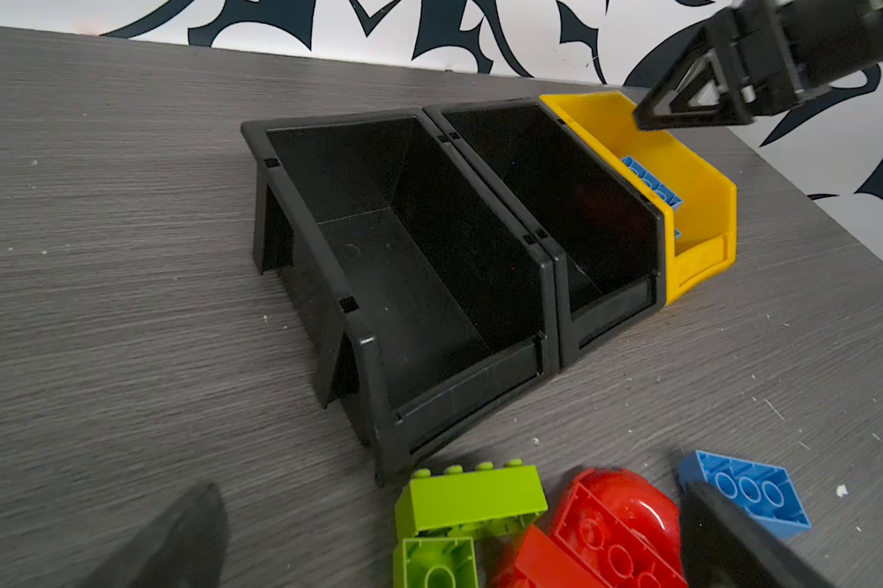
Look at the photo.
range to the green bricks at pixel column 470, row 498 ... 208 millimeters.
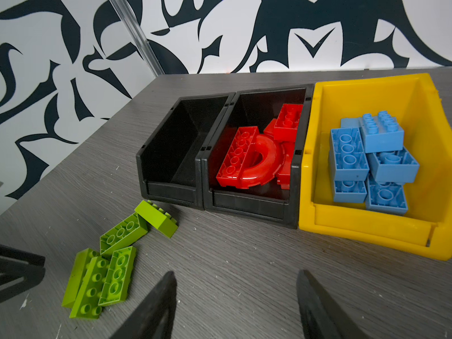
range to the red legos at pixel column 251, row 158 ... 271 millimeters.
